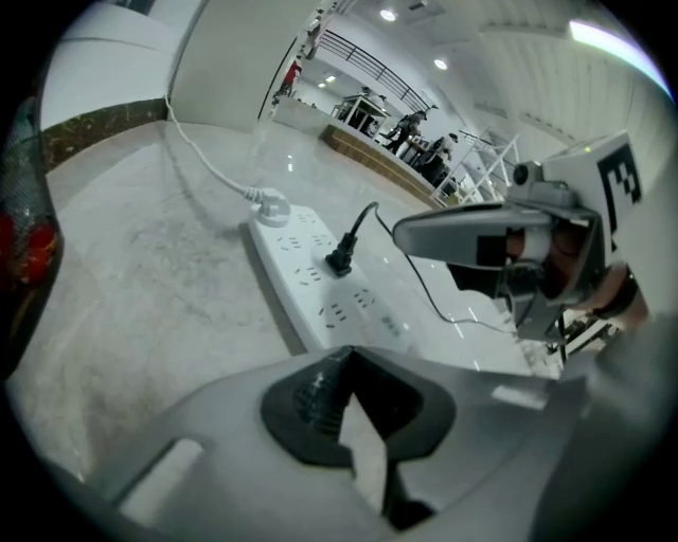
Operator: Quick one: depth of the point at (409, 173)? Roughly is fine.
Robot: Roughly 187 cm.
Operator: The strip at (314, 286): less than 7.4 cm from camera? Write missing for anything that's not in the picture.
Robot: No
